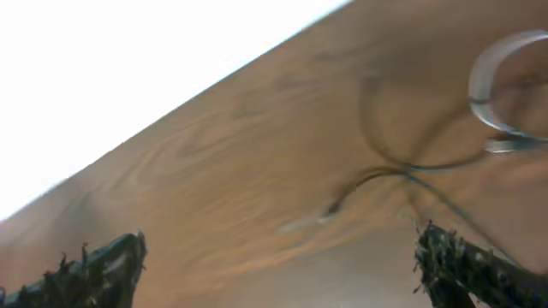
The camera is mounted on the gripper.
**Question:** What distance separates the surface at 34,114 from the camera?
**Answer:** 470 mm

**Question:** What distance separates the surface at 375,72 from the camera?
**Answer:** 394 mm

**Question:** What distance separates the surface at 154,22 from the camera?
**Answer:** 399 mm

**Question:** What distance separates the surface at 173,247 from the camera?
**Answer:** 481 mm

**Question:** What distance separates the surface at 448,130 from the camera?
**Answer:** 336 mm

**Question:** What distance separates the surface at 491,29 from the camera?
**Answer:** 340 mm

